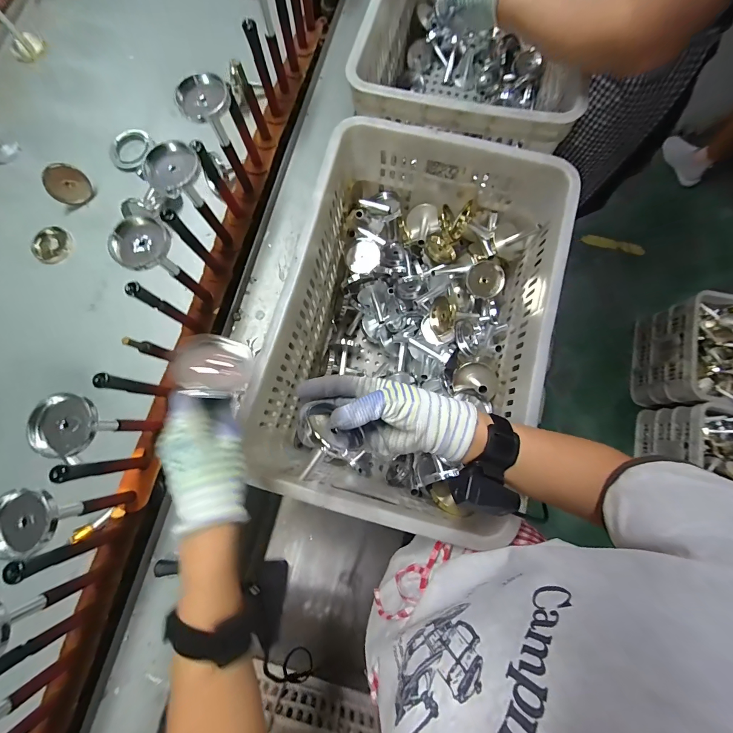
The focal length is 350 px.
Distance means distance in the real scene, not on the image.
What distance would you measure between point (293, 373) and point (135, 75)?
674 mm

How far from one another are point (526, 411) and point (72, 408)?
0.497 metres

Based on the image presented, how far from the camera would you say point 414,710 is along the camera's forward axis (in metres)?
0.230

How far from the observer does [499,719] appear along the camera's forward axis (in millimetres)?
204

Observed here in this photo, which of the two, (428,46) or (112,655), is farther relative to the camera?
(428,46)

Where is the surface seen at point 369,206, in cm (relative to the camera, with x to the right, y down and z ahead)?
(0.5, -27.7, 59.7)

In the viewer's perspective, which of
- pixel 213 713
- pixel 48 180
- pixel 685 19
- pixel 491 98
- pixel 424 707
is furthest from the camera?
pixel 491 98

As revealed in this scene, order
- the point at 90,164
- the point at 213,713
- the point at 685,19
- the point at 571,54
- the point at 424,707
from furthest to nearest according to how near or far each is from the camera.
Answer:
the point at 90,164 > the point at 571,54 > the point at 685,19 > the point at 213,713 > the point at 424,707

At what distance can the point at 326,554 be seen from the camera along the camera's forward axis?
667mm

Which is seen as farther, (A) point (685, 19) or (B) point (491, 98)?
(B) point (491, 98)

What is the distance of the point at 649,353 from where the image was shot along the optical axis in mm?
1079

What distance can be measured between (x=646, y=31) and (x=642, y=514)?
1.672ft

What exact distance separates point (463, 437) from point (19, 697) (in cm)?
56.3

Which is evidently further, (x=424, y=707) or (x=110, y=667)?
(x=110, y=667)

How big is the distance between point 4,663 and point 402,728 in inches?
17.27

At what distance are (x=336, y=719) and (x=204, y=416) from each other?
56.4cm

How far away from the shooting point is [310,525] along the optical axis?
26.55 inches

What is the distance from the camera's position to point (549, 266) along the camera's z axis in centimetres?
45.5

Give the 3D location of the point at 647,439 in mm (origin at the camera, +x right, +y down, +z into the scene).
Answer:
(895, 231, 1111)

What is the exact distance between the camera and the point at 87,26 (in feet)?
2.296

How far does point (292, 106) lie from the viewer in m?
0.617

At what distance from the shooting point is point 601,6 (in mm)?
401

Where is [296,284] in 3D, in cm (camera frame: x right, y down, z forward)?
(-9.2, -10.9, 46.0)
